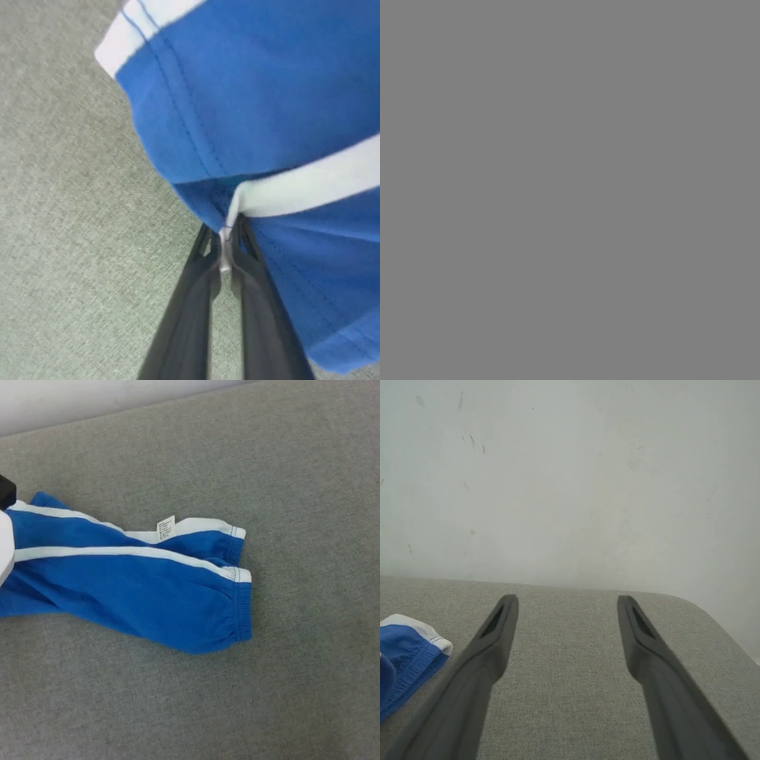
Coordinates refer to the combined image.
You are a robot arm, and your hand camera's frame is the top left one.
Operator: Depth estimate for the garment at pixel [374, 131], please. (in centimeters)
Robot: around 7.2 centimeters
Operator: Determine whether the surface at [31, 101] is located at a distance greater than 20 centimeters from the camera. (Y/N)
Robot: N
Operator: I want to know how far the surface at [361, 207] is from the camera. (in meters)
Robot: around 0.077 meters
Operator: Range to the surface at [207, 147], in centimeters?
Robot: around 9.1 centimeters
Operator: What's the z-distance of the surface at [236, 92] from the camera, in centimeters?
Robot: around 8.5 centimeters
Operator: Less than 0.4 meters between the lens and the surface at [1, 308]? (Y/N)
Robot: Y
